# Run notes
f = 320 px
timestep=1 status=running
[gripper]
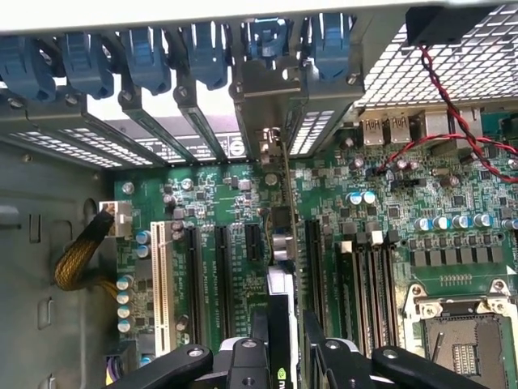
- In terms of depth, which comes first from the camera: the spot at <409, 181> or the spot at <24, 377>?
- The spot at <24, 377>.
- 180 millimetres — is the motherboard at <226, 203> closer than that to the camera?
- Nope.
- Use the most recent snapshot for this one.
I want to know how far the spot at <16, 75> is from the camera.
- ~101 millimetres.
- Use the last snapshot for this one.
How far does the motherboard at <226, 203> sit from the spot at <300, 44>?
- ~130 millimetres.
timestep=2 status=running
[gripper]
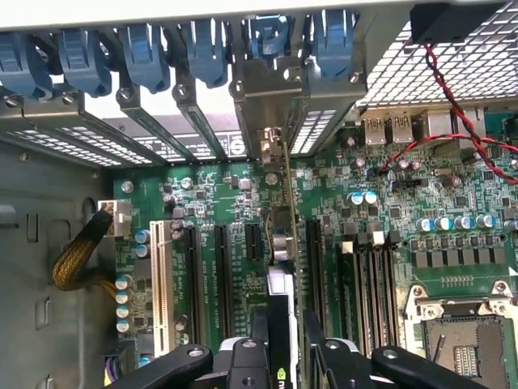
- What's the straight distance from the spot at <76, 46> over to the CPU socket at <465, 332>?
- ~261 millimetres.
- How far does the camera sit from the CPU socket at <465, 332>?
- ~209 millimetres.
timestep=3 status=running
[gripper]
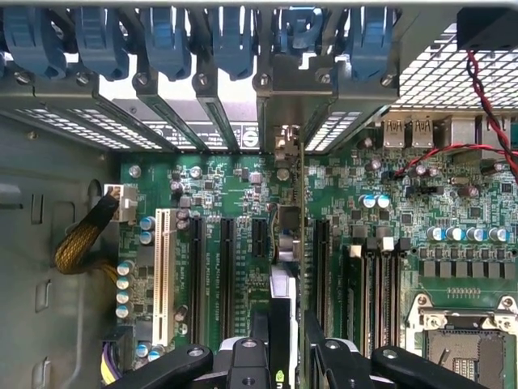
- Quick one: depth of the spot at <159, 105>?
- ~119 millimetres.
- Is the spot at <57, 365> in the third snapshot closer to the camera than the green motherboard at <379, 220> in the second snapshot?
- Yep.
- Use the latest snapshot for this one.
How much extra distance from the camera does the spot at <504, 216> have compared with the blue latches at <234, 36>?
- ~120 millimetres.
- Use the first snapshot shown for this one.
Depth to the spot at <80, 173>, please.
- ~197 millimetres.
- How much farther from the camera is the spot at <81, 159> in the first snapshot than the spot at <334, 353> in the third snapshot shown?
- 78 millimetres.
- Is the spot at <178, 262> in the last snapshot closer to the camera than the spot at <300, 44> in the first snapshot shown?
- Nope.
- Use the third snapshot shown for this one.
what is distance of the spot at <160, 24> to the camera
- ~90 millimetres.
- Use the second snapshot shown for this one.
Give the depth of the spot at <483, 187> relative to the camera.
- ~218 millimetres.
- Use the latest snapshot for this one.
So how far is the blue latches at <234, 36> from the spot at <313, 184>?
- ~136 millimetres.
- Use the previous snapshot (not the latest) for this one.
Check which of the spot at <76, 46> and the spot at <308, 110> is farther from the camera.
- The spot at <308, 110>.
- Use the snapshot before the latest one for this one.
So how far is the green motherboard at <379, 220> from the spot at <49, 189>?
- ~201 millimetres.
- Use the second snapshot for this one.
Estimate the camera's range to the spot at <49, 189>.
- ~168 millimetres.
